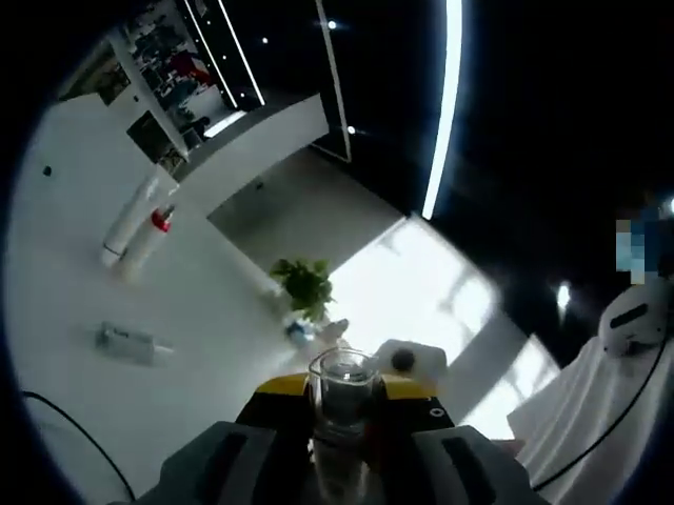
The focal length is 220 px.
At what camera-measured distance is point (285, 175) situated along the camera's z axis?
3261 mm

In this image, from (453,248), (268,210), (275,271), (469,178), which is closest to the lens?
(275,271)

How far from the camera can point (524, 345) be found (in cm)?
195.2

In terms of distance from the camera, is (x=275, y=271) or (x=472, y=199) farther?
(x=472, y=199)

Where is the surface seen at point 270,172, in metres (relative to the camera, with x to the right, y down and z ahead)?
(-1.292, -1.715, 3.311)

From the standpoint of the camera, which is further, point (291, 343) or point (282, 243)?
point (282, 243)

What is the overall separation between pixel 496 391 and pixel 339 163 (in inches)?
152.30

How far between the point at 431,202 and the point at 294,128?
1.901 metres

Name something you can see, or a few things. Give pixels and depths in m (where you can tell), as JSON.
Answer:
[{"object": "clear glass jar", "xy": [343, 395]}, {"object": "red-collared bottle", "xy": [147, 239]}, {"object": "potted plant", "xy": [304, 286], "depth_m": 1.162}, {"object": "white table", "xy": [73, 284]}, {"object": "small clear bottle", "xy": [135, 343]}, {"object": "white tube", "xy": [130, 218]}]

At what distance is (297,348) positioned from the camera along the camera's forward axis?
966 millimetres

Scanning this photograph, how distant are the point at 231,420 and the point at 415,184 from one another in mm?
2980

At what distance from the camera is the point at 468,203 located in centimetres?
218.9

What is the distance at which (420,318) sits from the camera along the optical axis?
91.24 inches

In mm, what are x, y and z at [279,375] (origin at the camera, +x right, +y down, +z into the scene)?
(-199, 298, 592)

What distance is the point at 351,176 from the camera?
10.450ft

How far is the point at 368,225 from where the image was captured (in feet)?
9.343

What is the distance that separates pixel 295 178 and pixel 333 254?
1499mm

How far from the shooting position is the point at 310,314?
4.005 ft
